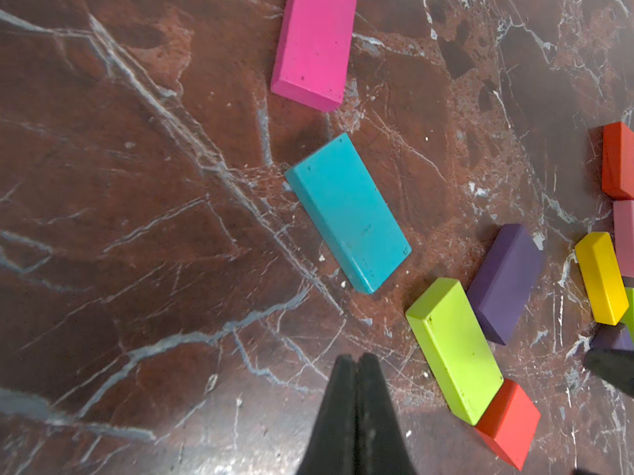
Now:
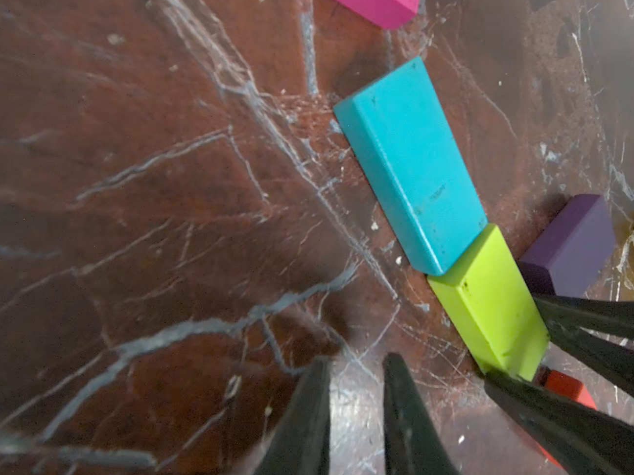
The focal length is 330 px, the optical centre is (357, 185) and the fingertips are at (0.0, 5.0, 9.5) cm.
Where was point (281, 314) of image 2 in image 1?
[247, 328]
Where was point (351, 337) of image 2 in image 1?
[305, 345]
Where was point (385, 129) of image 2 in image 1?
[320, 189]
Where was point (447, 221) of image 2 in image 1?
[374, 251]
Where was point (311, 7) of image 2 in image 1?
[265, 104]
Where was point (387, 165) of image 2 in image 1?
[322, 214]
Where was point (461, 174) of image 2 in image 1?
[386, 216]
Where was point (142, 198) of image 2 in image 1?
[146, 248]
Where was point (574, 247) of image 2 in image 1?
[509, 268]
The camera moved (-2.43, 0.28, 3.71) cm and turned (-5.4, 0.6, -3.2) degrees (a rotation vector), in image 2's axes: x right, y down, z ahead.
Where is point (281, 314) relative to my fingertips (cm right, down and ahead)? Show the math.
Match in image 1: (247, 328)
Lens distortion: small
With the camera's turn undone = (247, 328) rotated by (5.4, -0.6, 3.2) degrees = (240, 287)
Parallax in x = 240 − 281 = -41 px
Pixels from centre = 240 − 357 = -117 px
Depth = (focal length × move right − pixels from centre × move ahead) ÷ parallax = (330 × (-2.43) − (-117) × 3.71) ÷ (-41) = (-801.9 − (-434.07)) ÷ (-41) = -367.83 ÷ (-41) = 9.0 cm
Right of the camera ≈ -2.1 cm
Down from the camera ≈ 3.3 cm
Offset = (right, down, depth) − fingertips = (-2.1, 3.3, 9.0) − (0.0, 5.0, 9.5) = (-2.1, -1.7, -0.5) cm
Would the fingertips close on that exact spot? no
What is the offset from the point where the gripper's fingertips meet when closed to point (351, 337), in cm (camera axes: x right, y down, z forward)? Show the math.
Match in image 1: (305, 345)
Lens distortion: small
With the camera's turn undone = (305, 345) rotated by (5.4, -0.6, 3.2) degrees = (296, 305)
Parallax in x = 296 − 351 = -55 px
Pixels from centre = 296 − 357 = -61 px
Depth = (focal length × move right − pixels from centre × move ahead) ÷ parallax = (330 × (-2.43) − (-61) × 3.71) ÷ (-55) = (-801.9 − (-226.31)) ÷ (-55) = -575.59 ÷ (-55) = 10.5 cm
Right of the camera ≈ -0.2 cm
Down from the camera ≈ 4.5 cm
Offset = (right, down, depth) − fingertips = (-0.2, 4.5, 10.5) − (0.0, 5.0, 9.5) = (-0.2, -0.5, 1.0) cm
Would the fingertips close on that exact spot? maybe
